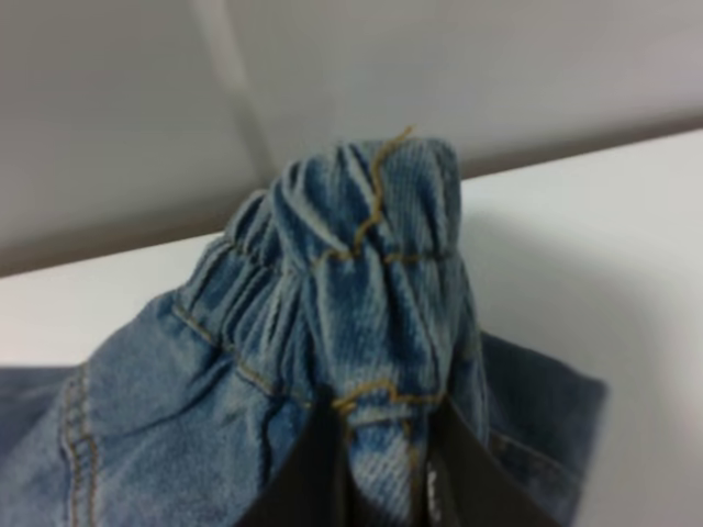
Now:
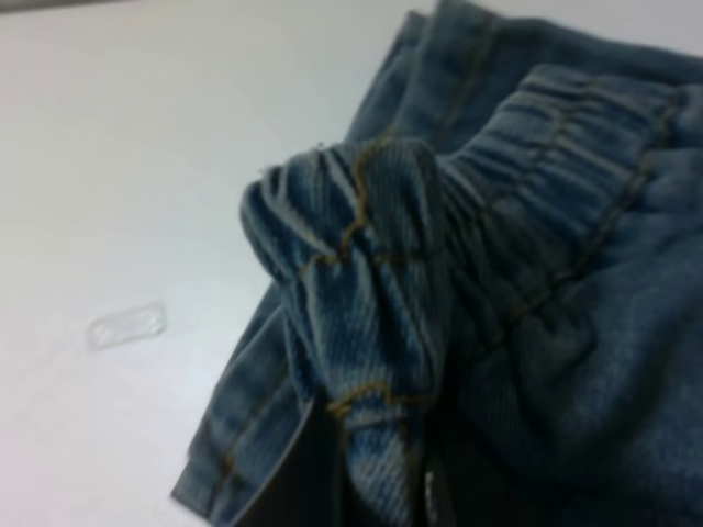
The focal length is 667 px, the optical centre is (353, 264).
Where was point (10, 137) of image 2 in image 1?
out of view
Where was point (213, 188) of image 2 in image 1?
out of view
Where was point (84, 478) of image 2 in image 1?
out of view
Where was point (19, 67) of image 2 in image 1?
out of view
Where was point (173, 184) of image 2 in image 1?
out of view
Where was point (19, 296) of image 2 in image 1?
out of view
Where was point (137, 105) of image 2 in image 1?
out of view
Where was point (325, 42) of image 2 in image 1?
out of view
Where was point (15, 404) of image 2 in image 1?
out of view
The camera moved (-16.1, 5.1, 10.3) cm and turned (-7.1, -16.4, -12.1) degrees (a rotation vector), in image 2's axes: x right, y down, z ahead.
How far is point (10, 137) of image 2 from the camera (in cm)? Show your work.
Same point in image 1: out of view, so can't triangulate
Depth ≈ 28.8 cm
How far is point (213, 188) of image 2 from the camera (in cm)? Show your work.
Same point in image 1: out of view, so can't triangulate
Depth ≈ 24.9 cm
